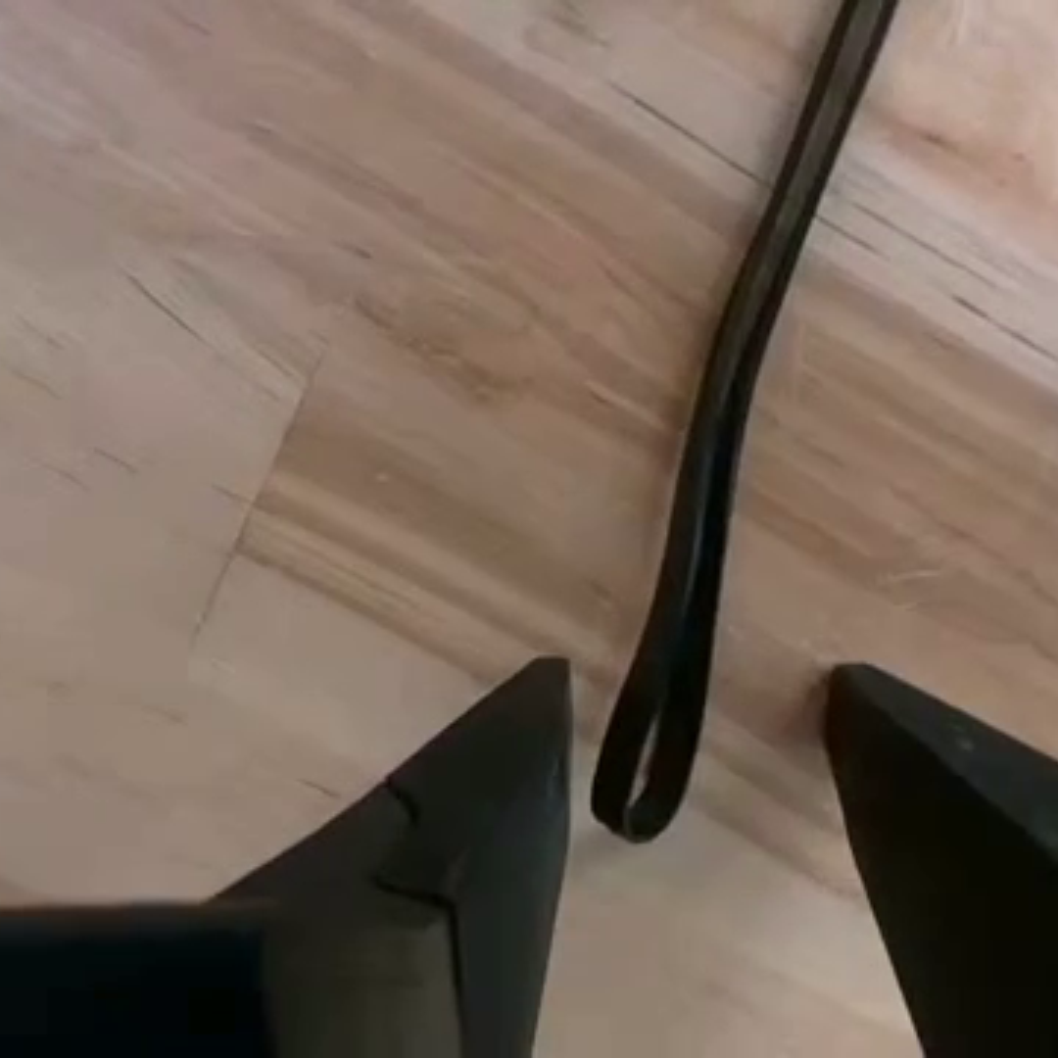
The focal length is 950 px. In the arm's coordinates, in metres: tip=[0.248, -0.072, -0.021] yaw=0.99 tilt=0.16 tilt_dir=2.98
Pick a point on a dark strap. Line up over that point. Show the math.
Dark strap: pixel (706, 474)
Going straight down, the gripper lands at: (721, 692)
Gap right in the image ~ -0.003 m
Gap up in the image ~ 0.026 m
Image right, in the arm's axes = (cos(yaw), sin(yaw)) = (cos(0.99), sin(0.99)) = (0.549, 0.836)
Image up, in the arm's axes = (-sin(yaw), cos(yaw)) = (-0.836, 0.549)
Move = gap right * image right + gap up * image up = -0.003 * (0.549, 0.836) + 0.026 * (-0.836, 0.549) = (-0.023, 0.012) m
Goal = tip + move = (0.248, -0.072) + (-0.023, 0.012) = (0.225, -0.060) m
Length of the move = sqrt((-0.023)**2 + 0.012**2) = 0.026 m
Lined up before the move (within 0.02 m)? 0.026 >= 0.02, so no
